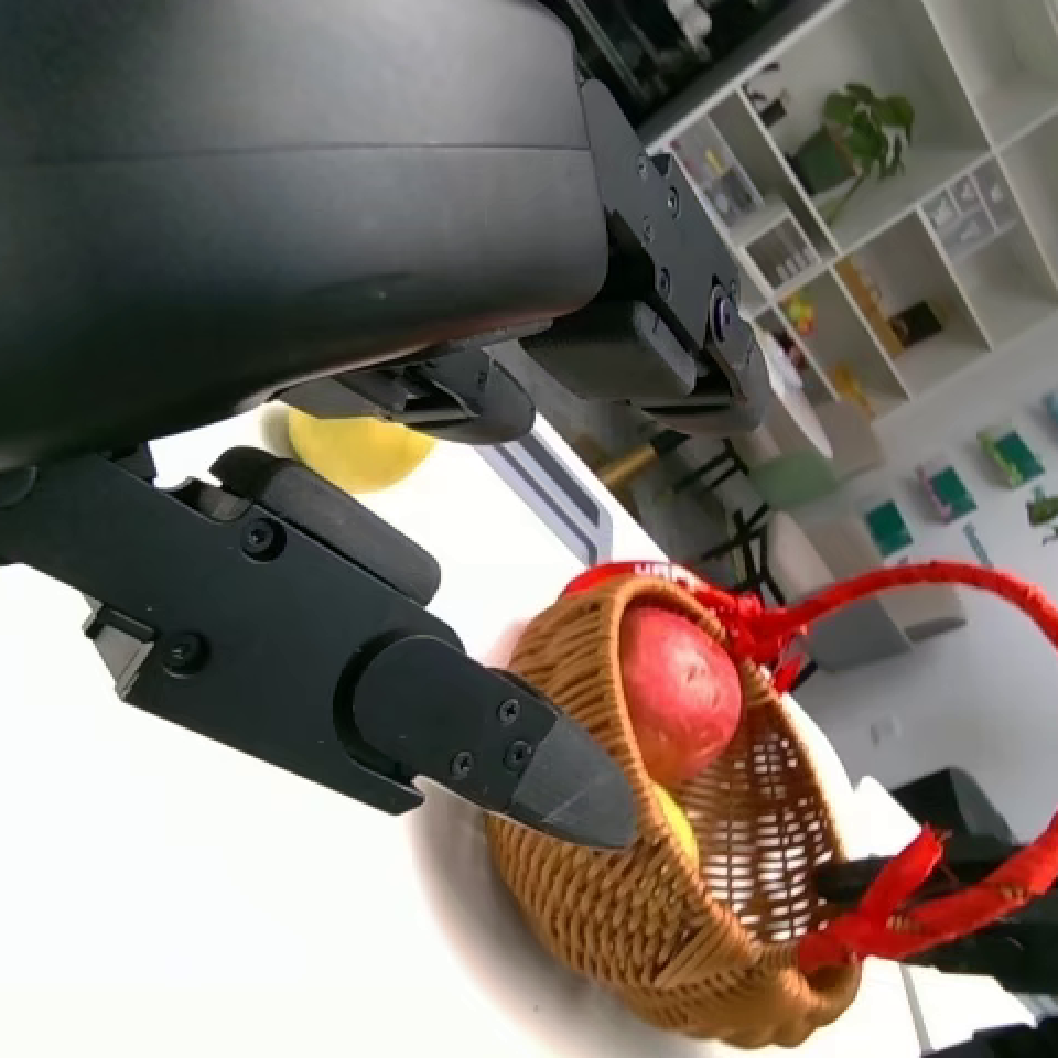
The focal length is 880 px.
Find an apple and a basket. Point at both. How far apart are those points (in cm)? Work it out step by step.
Apple: at (677, 686), depth ≈ 33.8 cm
Basket: at (699, 904), depth ≈ 26.2 cm
Difference across the image ≈ 5.2 cm
Depth difference = 33.8 - 26.2 = 7.6 cm
Total distance = √(difference across the image² + depth difference²) = √(5.2² + 7.6²) = 9.2 cm
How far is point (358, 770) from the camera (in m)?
0.099
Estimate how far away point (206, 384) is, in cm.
6.5
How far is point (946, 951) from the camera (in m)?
0.288
